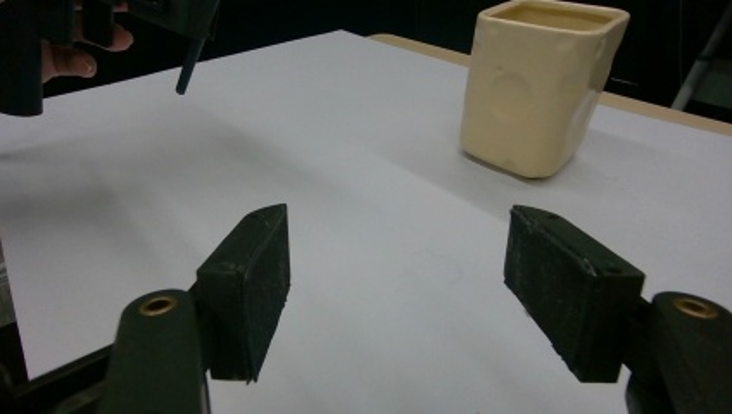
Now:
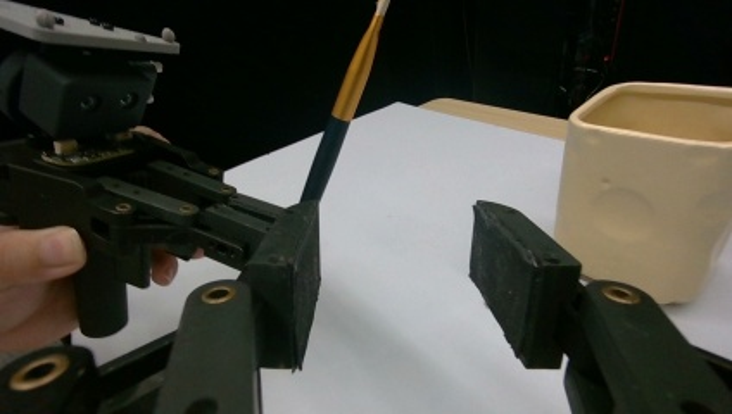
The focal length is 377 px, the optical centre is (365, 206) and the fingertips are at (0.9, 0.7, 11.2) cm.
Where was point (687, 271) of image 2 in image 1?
[552, 145]
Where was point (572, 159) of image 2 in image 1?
[477, 50]
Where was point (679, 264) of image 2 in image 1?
[546, 139]
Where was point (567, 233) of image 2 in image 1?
[470, 119]
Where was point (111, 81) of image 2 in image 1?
out of view
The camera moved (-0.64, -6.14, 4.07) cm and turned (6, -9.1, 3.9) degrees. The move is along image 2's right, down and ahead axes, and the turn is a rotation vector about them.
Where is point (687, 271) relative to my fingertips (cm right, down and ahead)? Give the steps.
In image 1: (552, 145)
Lens distortion: small
Without the rotation = (552, 145) rotated by (-6, 9.1, -3.9) degrees = (626, 165)
Parallax in y = 165 - 271 = -106 px
Pixels from centre = 165 - 206 = -41 px
Depth = (focal length · move down - pixels from centre · move ahead) / parallax = (377 · (-6.14) - (-41) · 4.07) / (-106) = (-2314.78 - (-166.87)) / (-106) = -2147.91 / (-106) = 20.3 cm
Right of the camera ≈ 17.6 cm
Down from the camera ≈ 3.6 cm
From the fingertips = (right, down, depth) - fingertips = (17.6, 3.6, 20.3) - (0.9, 0.7, 11.2) = (16.7, 2.9, 9.1) cm
Would closing now pinch that exact spot? no
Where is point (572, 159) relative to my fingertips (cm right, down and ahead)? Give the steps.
In image 1: (477, 50)
Lens distortion: small
Without the rotation = (477, 50) rotated by (-6, 9.1, -3.9) degrees = (530, 78)
Parallax in y = 78 - 159 = -81 px
Pixels from centre = 78 - 206 = -128 px
Depth = (focal length · move down - pixels from centre · move ahead) / parallax = (377 · (-6.14) - (-128) · 4.07) / (-81) = (-2314.78 - (-520.96)) / (-81) = -1793.82 / (-81) = 22.1 cm
Right of the camera = (x - centre x) · depth / focal length = (572 - 365) · 22.1 / 377 = 12.1 cm
Down from the camera = (y - centre y) · depth / focal length = (159 - 206) · 22.1 / 377 = -2.8 cm
From the fingertips = (right, down, depth) - fingertips = (12.1, -2.8, 22.1) - (0.9, 0.7, 11.2) = (11.2, -3.5, 10.9) cm
Would closing now pinch that exact spot? no
